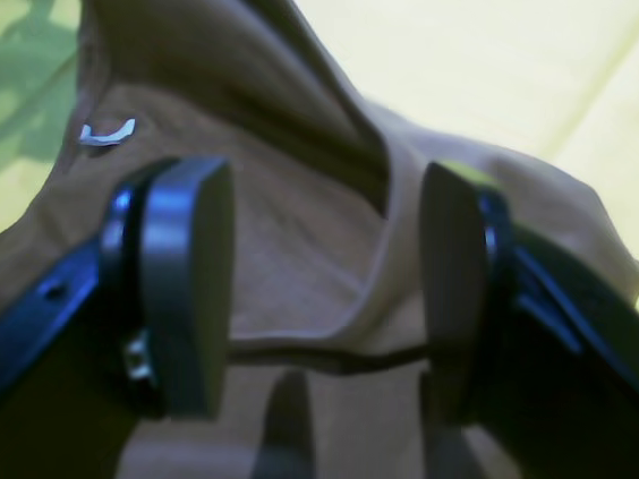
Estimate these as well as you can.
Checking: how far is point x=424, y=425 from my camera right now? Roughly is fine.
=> Around 8 in
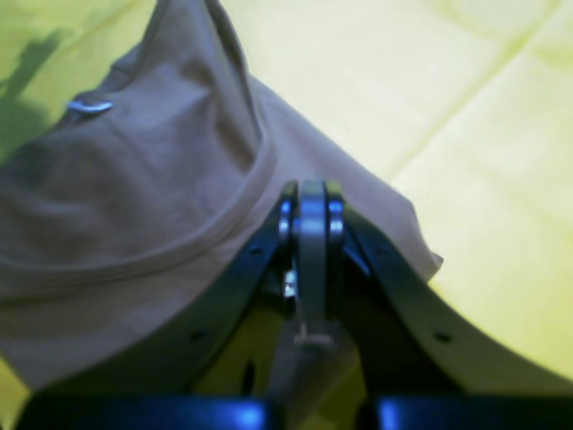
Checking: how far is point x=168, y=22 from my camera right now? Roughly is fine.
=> Around 8 in
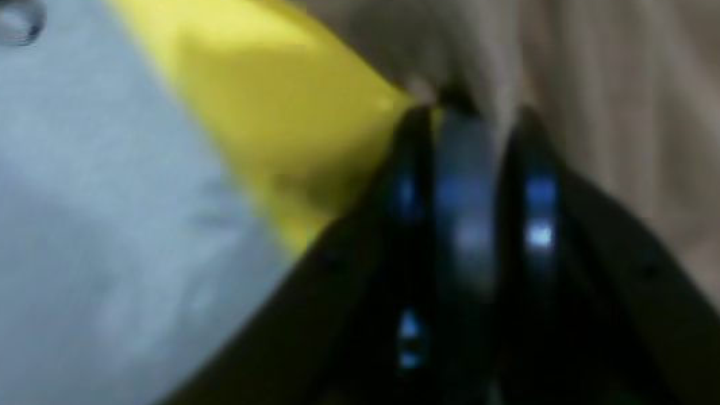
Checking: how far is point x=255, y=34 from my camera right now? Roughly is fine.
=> Around 5 in
